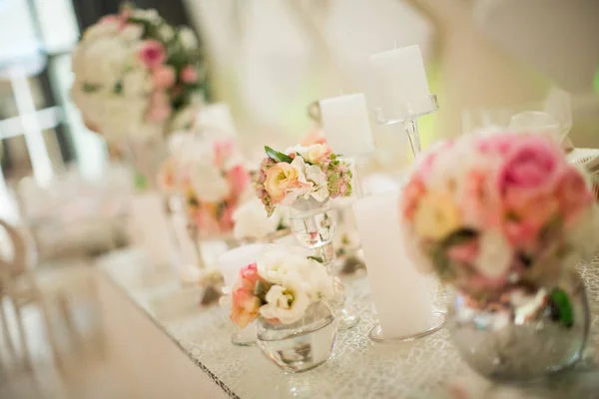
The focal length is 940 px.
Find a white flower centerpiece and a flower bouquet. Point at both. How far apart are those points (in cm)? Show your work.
White flower centerpiece: pixel (137, 83), depth ≈ 182.7 cm
Flower bouquet: pixel (504, 248), depth ≈ 91.1 cm
Gap in the image plane ≈ 58.2 cm
Depth gap = 182.7 - 91.1 = 91.6 cm
Total distance = sqrt(gap in the image plane^2 + depth gap^2) = sqrt(58.2^2 + 91.6^2) = 108.5 cm
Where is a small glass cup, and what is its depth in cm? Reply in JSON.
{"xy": [299, 339], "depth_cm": 113.9}
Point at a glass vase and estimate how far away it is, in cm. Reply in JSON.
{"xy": [522, 329], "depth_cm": 95.8}
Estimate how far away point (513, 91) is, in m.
1.613
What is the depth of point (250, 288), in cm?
113.8
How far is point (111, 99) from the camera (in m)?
1.828
